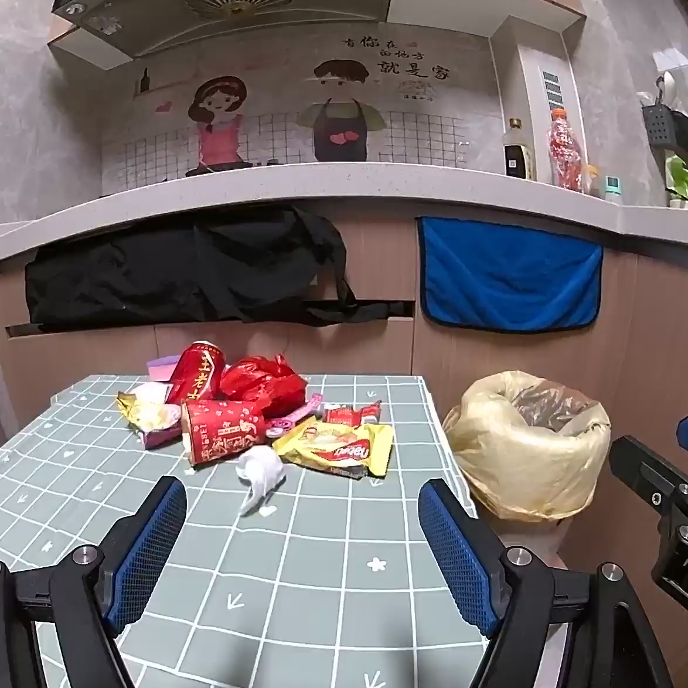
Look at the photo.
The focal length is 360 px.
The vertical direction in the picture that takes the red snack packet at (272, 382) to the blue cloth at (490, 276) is up.
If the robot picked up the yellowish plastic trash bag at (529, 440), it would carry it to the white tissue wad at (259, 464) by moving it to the left in the frame.
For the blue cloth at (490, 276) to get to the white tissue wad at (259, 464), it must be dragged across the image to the left.
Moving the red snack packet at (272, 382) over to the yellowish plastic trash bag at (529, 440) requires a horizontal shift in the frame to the right.
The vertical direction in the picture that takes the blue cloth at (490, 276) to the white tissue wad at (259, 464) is down.
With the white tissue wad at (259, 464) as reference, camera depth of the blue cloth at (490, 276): farther.
